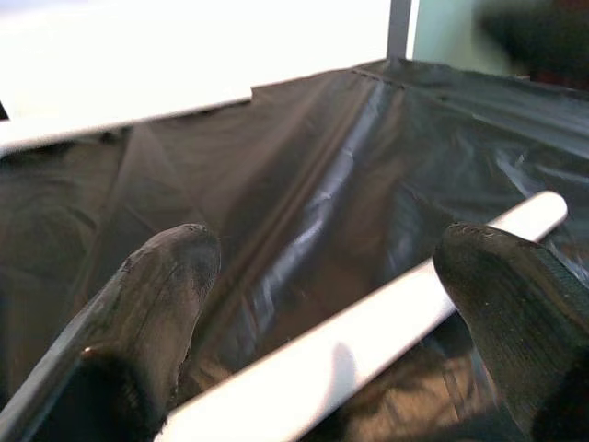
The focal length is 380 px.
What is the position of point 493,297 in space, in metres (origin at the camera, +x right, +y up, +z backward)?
(0.040, -0.016, -0.077)

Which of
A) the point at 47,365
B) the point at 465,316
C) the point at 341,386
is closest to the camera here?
the point at 47,365

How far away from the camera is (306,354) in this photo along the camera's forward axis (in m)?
0.183

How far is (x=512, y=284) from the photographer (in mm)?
71

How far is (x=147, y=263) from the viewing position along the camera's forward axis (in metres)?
0.070

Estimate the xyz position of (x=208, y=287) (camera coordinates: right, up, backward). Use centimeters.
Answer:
(-2.3, -1.7, -9.7)

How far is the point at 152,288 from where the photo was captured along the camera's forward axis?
0.216 ft

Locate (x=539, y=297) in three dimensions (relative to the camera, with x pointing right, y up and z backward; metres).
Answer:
(0.042, -0.013, -0.065)

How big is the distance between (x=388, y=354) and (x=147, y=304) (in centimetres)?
15.9

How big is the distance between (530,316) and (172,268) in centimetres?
6.7

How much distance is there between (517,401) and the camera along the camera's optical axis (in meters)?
0.071

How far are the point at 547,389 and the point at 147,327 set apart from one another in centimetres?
6.9

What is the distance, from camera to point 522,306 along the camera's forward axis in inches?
2.70

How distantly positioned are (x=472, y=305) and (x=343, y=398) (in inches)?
4.73

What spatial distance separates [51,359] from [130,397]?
13 mm

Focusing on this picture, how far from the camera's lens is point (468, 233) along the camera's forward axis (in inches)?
3.48

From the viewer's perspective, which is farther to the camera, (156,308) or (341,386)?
(341,386)

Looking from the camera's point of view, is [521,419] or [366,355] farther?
[366,355]

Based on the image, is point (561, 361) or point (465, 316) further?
point (465, 316)

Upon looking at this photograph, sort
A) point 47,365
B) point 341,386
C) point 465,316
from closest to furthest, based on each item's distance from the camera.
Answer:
point 47,365 → point 465,316 → point 341,386

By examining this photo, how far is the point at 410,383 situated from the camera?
211mm

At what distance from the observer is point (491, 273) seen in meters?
0.077
